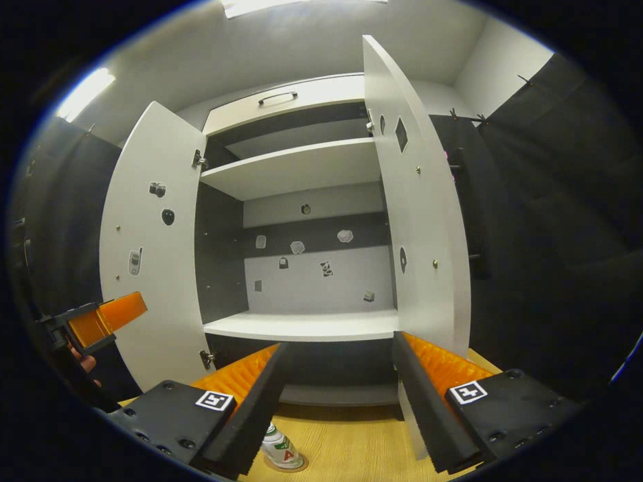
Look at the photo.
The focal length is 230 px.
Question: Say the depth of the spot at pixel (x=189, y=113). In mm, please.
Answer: ~1616 millimeters

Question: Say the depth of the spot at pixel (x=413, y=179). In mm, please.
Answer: ~220 millimeters

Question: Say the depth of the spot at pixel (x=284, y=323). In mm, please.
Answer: ~523 millimeters

